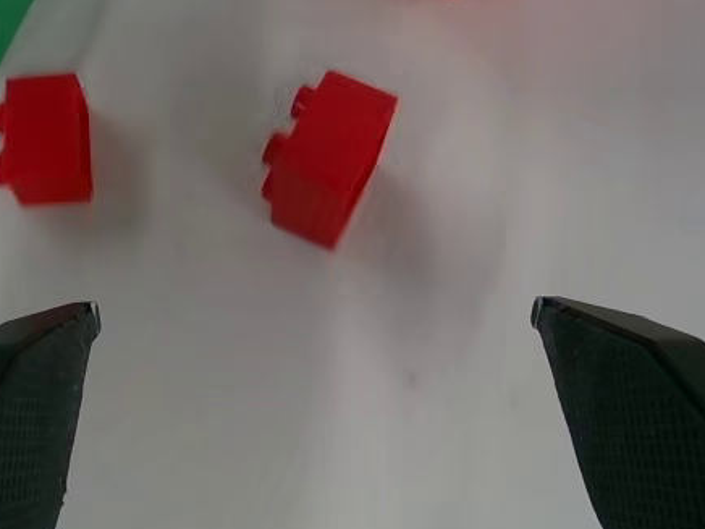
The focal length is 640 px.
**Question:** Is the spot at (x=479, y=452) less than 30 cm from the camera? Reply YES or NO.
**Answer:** YES

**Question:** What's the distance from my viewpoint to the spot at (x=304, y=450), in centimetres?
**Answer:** Approx. 15.6 cm

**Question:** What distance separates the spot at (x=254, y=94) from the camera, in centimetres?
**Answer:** Approx. 19.2 cm

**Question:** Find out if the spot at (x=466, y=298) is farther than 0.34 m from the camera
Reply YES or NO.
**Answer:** NO

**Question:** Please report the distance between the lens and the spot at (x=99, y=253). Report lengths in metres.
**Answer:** Approx. 0.168 m

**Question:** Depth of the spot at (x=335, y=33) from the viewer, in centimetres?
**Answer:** Approx. 20.3 cm

